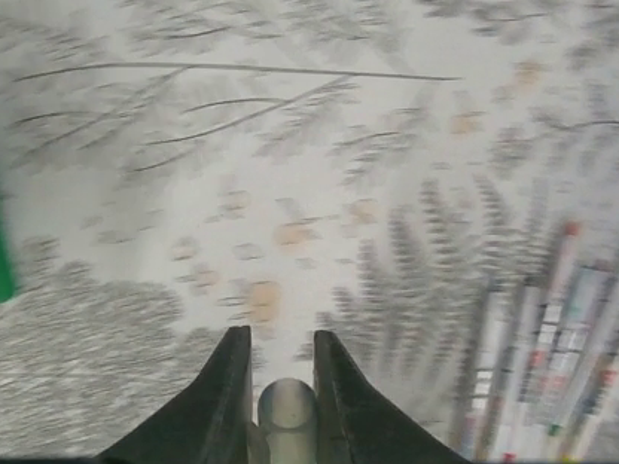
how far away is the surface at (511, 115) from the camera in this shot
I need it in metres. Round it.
0.28 metres
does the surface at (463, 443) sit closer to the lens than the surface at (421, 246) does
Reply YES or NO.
NO
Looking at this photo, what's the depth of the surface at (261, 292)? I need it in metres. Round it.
0.23 metres
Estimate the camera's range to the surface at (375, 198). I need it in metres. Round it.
0.25 metres
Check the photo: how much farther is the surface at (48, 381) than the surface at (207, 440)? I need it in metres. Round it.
0.11 metres
